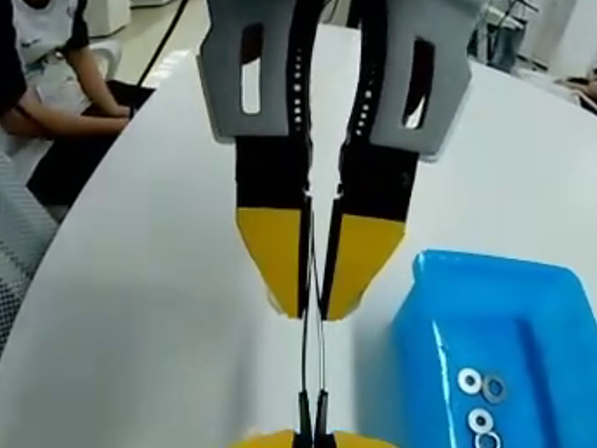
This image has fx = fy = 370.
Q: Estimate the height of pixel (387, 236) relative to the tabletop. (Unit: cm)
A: 10.3
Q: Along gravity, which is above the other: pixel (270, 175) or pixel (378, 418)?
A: pixel (270, 175)
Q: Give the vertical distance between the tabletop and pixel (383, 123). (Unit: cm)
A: 13.4
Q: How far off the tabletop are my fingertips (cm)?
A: 4.9
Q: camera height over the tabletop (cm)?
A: 18.4
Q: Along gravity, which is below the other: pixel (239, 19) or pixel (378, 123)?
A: pixel (378, 123)
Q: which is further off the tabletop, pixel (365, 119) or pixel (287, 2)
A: pixel (287, 2)
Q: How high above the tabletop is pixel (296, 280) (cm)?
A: 8.1
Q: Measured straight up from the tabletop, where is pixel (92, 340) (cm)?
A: 0.0
